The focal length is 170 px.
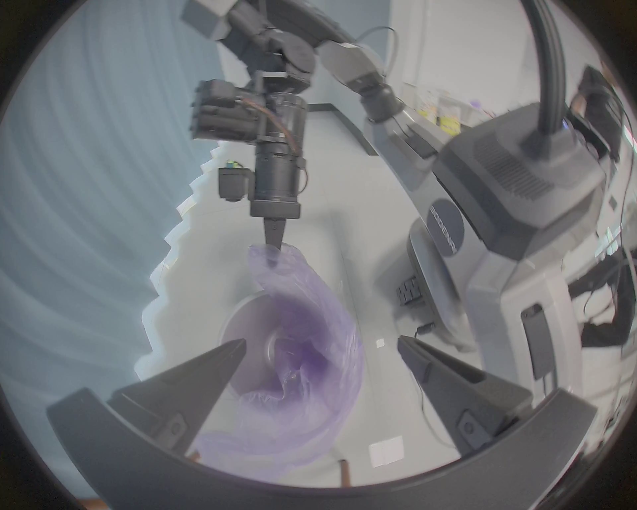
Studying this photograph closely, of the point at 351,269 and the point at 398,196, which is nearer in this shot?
the point at 351,269

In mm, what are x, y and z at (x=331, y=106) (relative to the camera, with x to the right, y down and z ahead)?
(141, -1631, 1504)

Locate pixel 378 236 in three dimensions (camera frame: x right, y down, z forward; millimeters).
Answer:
(244, -79, 678)

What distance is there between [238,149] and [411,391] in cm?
167.0

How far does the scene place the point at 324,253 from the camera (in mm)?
650

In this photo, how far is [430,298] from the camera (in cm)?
36.0

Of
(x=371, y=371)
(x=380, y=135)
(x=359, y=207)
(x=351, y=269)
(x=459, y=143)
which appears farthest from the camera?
(x=359, y=207)

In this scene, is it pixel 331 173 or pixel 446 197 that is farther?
pixel 331 173

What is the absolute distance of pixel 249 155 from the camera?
1.032 m

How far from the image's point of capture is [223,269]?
2.073ft

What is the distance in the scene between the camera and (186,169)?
29.50 inches

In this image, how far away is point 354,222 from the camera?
2.345ft

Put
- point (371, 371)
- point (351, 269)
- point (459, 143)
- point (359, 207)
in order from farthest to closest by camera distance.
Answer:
point (359, 207) > point (351, 269) > point (371, 371) > point (459, 143)

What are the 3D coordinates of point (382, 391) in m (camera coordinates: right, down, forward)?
(0.183, 0.390, 0.397)

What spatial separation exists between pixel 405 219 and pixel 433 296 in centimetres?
47.8

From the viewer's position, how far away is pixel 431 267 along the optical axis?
37.6 cm

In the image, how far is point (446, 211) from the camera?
7.30 inches

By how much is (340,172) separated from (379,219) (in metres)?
0.388

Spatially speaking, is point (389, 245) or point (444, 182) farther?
point (389, 245)

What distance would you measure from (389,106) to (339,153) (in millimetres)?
814

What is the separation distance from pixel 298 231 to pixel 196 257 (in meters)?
0.474

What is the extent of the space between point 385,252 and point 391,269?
2.85 inches

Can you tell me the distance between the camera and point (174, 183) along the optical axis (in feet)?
2.189
